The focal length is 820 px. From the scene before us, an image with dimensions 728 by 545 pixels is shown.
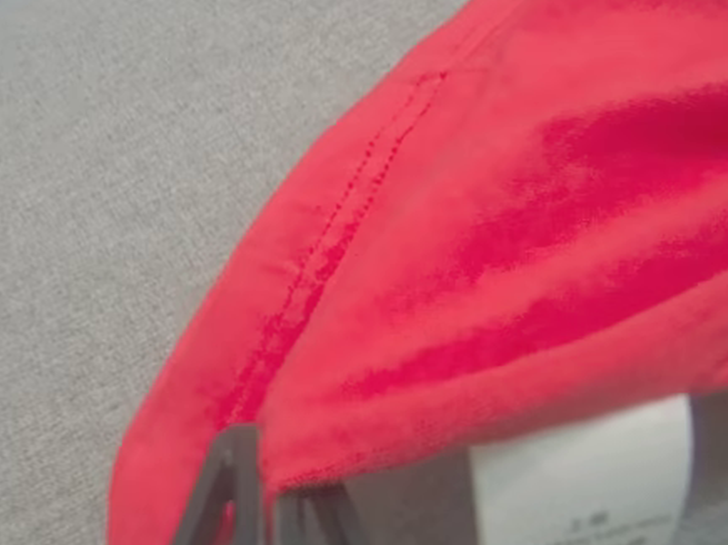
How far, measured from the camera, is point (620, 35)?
151mm

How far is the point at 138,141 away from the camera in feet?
0.77

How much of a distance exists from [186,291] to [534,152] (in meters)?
0.10

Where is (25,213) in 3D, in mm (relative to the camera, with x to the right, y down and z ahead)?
(-95, -17, 225)

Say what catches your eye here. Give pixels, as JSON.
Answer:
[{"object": "small rectangular white label", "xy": [584, 495]}]

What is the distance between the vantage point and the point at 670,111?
0.14m

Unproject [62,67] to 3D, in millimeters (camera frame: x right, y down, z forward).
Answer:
(-102, -69, 276)

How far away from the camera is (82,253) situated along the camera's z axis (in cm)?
20.9

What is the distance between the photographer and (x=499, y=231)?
0.12 meters

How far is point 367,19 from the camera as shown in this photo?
248mm

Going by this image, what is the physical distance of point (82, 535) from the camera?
0.16 meters

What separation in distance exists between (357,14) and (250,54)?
3.4 centimetres

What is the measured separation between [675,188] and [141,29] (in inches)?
8.01

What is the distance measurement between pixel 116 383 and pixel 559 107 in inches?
4.30

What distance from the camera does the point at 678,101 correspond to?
5.34 inches
